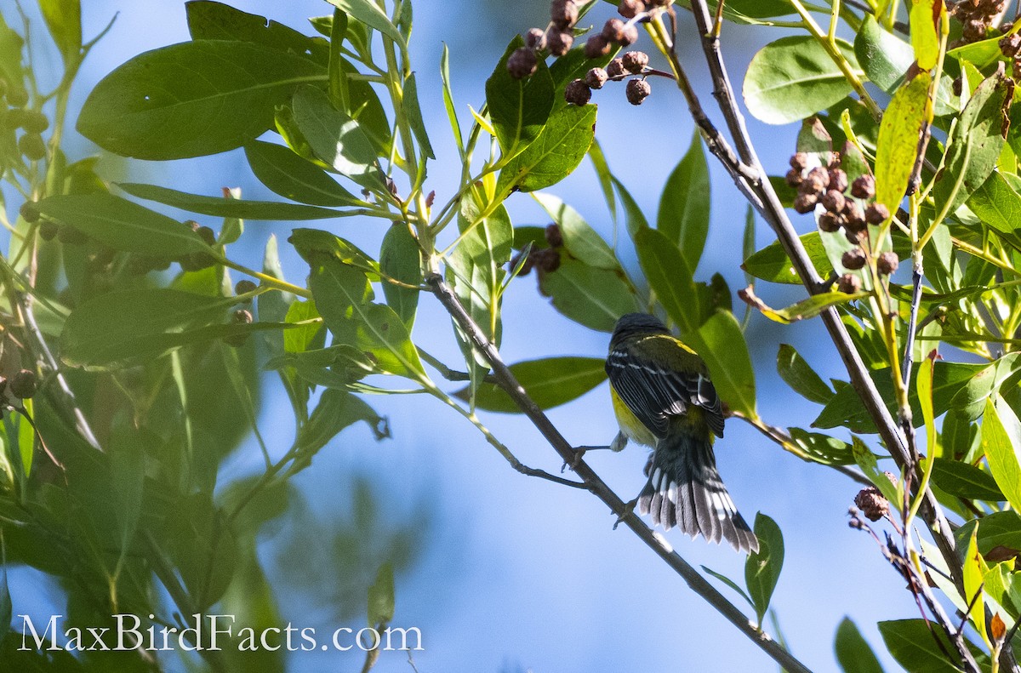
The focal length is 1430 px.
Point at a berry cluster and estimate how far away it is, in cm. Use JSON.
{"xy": [841, 212], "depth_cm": 50.1}
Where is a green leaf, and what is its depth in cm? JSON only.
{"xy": [191, 95], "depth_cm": 56.7}
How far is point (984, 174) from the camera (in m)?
0.54
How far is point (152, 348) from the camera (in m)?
0.54
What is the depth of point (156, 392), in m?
0.54
